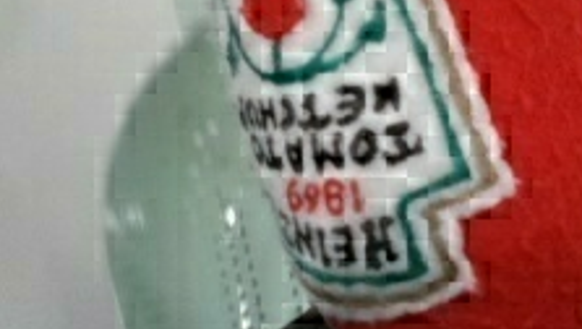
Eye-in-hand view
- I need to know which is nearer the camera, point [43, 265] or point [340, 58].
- Point [340, 58].
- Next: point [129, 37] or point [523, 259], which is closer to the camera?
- Point [523, 259], it seems.
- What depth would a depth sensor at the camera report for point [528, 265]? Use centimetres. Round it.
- Roughly 12 centimetres.
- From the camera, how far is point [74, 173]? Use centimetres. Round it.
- It's 37 centimetres away.
